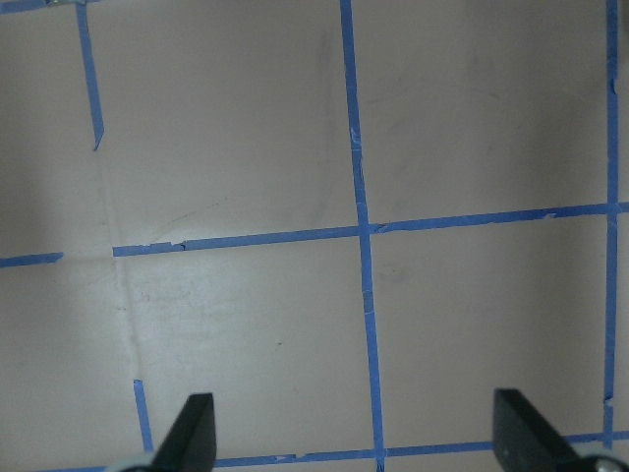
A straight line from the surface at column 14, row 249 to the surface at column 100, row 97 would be 17.8 cm long.
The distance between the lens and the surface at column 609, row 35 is 41.2 cm.
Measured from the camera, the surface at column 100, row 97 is 43.3 cm away.
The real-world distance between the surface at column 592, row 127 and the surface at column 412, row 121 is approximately 16.8 cm.
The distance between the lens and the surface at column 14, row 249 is 46.0 cm.
